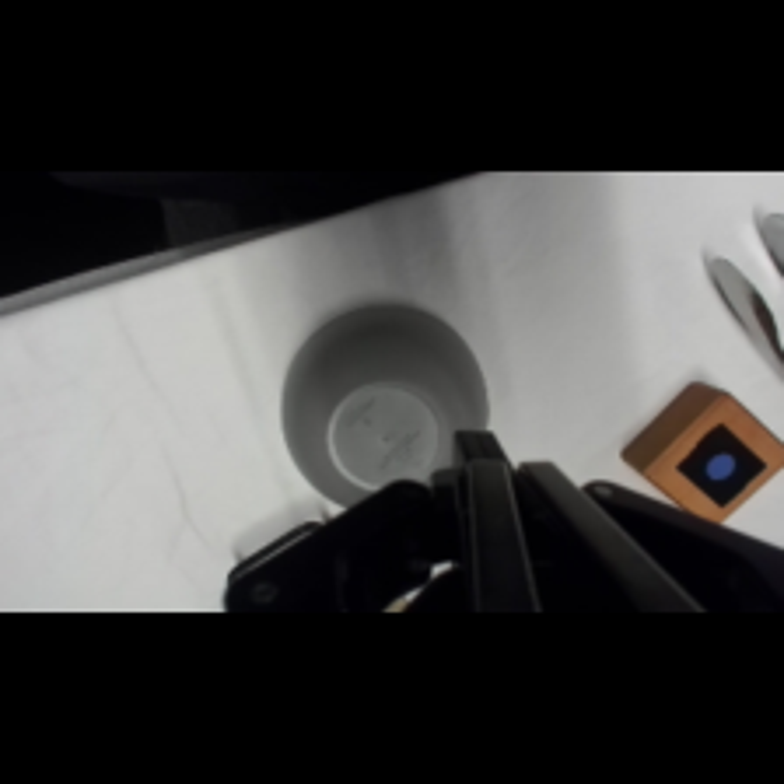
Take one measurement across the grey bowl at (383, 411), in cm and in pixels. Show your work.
Real size ≈ 16.0 cm
Edge pixels: (287, 447), (472, 355)
Size in the image = √((472 - 287)² + (447 - 355)²) = 207 px
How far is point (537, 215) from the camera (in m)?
0.32
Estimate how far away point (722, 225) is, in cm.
32.9
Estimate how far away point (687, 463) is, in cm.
33.9
